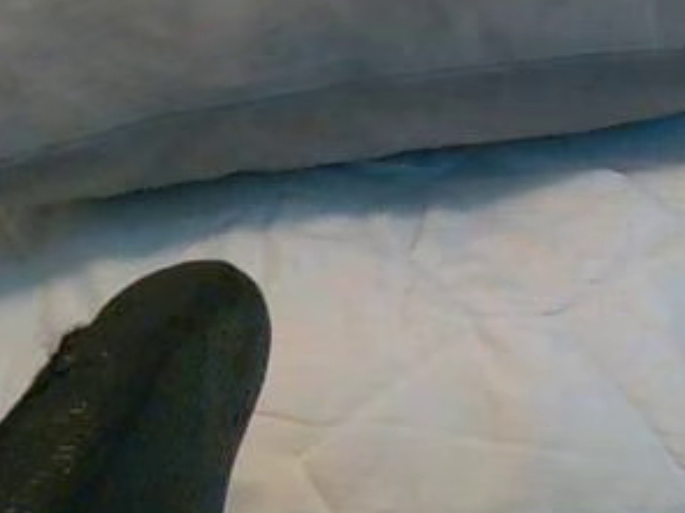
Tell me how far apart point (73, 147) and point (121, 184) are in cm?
3.6

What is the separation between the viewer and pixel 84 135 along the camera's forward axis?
371mm

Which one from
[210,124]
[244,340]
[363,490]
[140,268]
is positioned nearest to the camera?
[244,340]

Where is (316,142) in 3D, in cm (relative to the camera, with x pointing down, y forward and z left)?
(-4.8, 40.5, 1.0)

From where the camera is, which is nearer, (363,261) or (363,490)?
(363,490)

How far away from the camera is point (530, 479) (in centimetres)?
33.2

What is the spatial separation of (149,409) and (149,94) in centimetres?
30.6

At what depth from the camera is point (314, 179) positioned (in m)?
0.447

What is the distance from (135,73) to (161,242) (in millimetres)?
89

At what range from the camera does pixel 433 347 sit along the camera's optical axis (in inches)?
14.51

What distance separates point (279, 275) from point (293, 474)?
3.67 inches

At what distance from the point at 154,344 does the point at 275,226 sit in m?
0.349

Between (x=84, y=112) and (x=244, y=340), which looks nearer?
(x=244, y=340)

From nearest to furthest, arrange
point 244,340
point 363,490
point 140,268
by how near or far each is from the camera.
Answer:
point 244,340 < point 363,490 < point 140,268

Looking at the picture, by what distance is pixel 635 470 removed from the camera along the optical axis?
12.95 inches

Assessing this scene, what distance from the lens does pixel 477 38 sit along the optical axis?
368mm

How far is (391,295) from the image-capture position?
390 mm

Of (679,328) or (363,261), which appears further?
(363,261)

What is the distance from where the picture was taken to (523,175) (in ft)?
1.399

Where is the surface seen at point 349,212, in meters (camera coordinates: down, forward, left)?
(-0.019, 0.430, -0.004)

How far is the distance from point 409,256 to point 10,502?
344mm

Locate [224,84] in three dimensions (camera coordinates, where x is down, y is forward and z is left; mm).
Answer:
(-65, 367, 44)

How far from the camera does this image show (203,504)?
8.5cm
